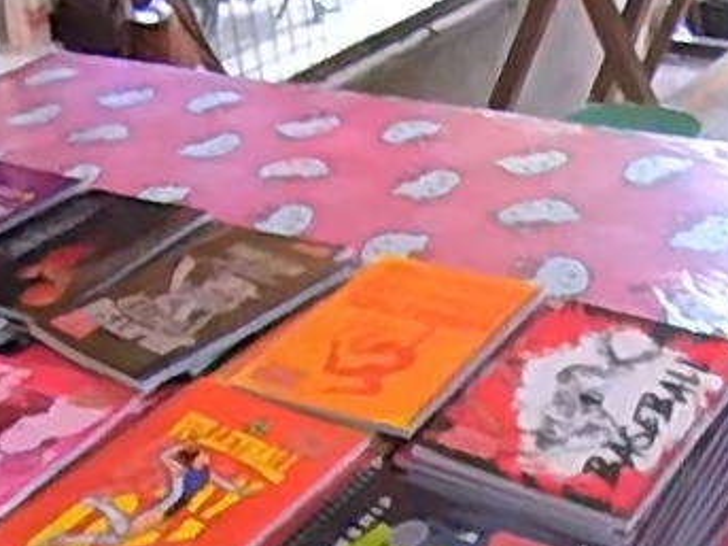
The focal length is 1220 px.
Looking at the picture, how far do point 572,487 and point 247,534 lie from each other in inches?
7.37

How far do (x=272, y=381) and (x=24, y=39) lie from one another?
1357mm

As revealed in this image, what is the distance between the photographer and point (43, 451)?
2.660ft

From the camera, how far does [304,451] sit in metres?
0.77

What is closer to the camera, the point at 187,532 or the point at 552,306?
the point at 187,532

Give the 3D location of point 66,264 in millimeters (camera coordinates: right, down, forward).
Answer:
(-248, -8, 1045)

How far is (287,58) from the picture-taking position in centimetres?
270.1

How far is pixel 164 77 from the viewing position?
5.880 feet

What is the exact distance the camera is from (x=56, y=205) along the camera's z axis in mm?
1152

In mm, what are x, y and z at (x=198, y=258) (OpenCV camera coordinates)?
(-135, -13, 1015)

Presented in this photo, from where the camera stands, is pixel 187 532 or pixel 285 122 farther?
pixel 285 122

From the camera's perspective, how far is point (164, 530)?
724 millimetres

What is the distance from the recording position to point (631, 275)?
1.10 m

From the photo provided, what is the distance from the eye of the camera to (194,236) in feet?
3.44

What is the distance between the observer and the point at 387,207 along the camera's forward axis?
131.9 cm

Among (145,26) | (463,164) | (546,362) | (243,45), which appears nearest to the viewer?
(546,362)

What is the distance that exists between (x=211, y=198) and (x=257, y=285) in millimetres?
428

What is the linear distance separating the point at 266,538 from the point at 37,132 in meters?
1.05

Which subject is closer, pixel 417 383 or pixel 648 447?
pixel 648 447

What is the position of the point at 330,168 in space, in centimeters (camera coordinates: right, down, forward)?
(-3.9, -12.1, 141.5)

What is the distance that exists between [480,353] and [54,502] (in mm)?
289

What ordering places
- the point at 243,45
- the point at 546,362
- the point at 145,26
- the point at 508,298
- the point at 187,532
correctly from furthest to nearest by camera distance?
1. the point at 243,45
2. the point at 145,26
3. the point at 508,298
4. the point at 546,362
5. the point at 187,532

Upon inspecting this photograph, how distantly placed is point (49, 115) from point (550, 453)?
1.10 metres
